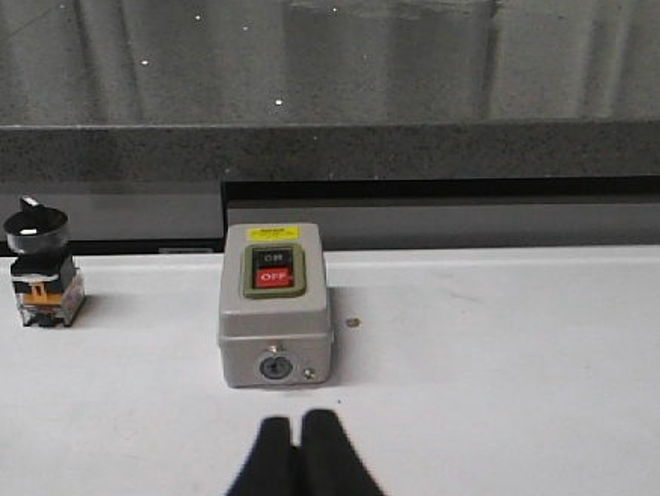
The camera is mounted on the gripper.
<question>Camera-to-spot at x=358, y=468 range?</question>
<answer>9.4 centimeters</answer>
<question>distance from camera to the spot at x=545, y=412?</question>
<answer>37.8 centimeters</answer>
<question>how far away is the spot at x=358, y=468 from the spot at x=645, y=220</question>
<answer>49.4 centimeters</answer>
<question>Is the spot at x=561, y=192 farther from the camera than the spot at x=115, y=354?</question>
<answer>yep</answer>
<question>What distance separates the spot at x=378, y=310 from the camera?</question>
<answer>45.9 centimeters</answer>
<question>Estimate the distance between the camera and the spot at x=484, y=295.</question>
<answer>47.6 centimeters</answer>
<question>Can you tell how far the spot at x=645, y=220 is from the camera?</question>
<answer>53.5 centimeters</answer>
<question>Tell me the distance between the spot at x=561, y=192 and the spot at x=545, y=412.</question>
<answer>20.1 centimeters</answer>
